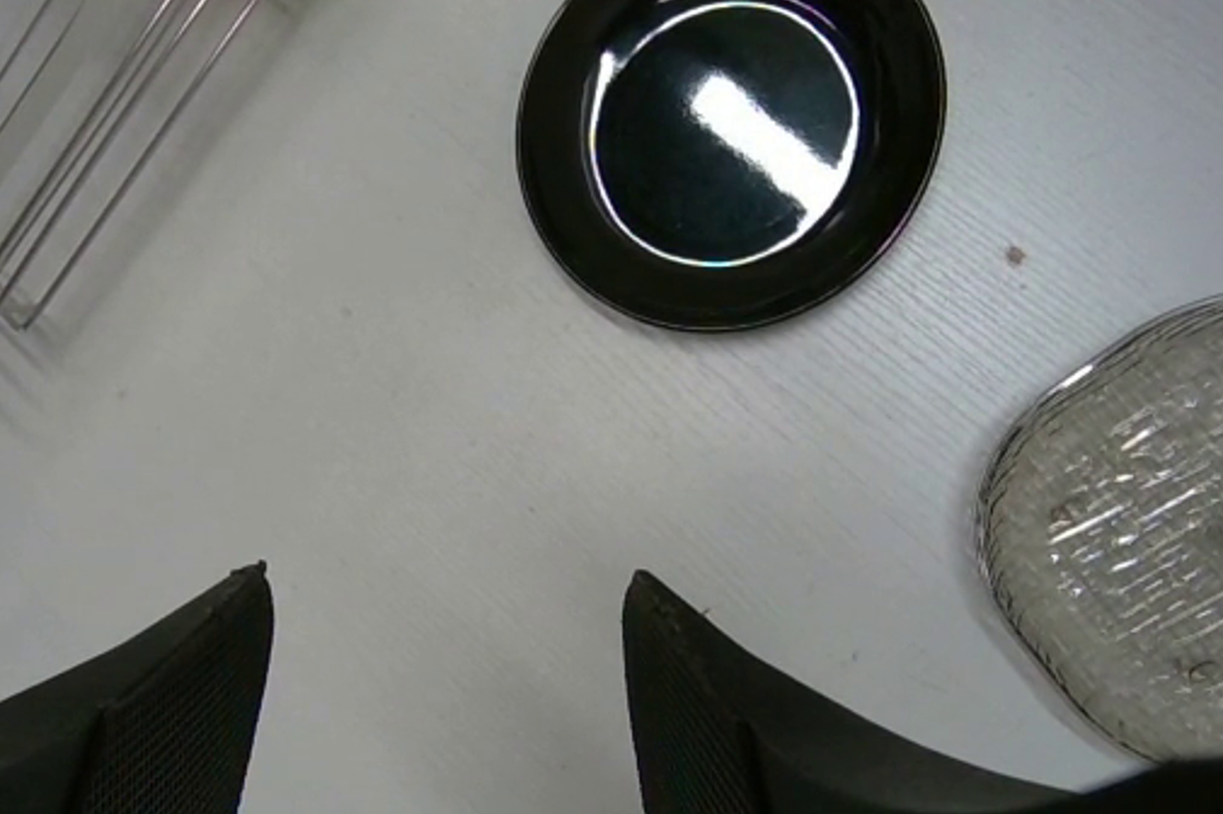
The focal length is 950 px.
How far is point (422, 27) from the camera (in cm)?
39.1
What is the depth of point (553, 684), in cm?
38.5
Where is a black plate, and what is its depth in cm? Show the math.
Pixel: (735, 95)
Edge pixels: (519, 118), (943, 118)
Size in pixels = 943 − 519 = 424 px
True size ≈ 15.0 cm
Distance = focal length × true size ÷ size in pixels = 950 × 15.0 ÷ 424 = 33.6 cm
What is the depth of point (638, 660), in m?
0.132
